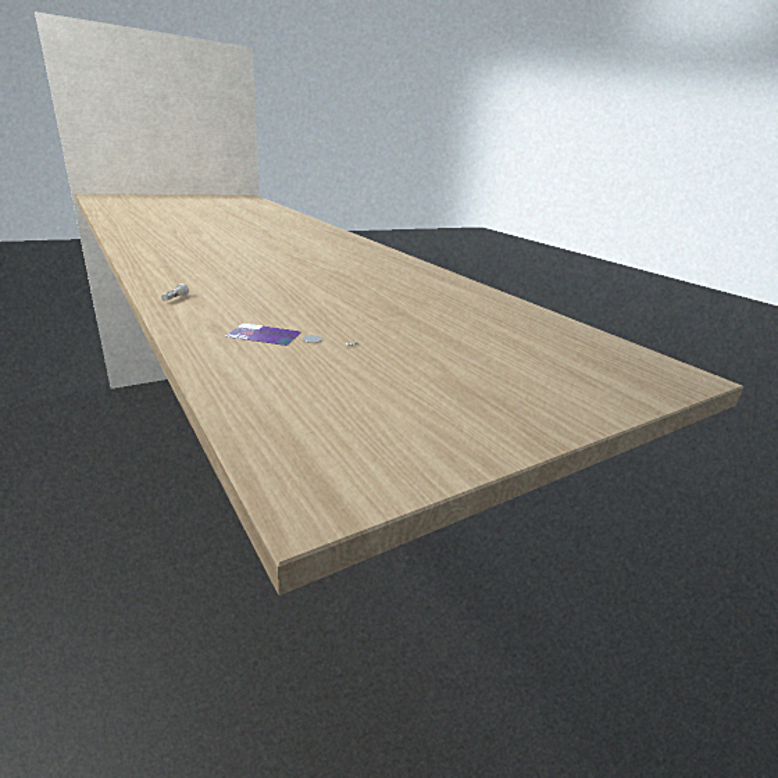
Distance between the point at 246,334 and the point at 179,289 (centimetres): 19.1 cm
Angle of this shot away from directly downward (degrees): 63°
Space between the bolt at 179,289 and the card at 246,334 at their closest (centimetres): 14.1 cm
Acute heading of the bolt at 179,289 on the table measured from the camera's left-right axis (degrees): 77°
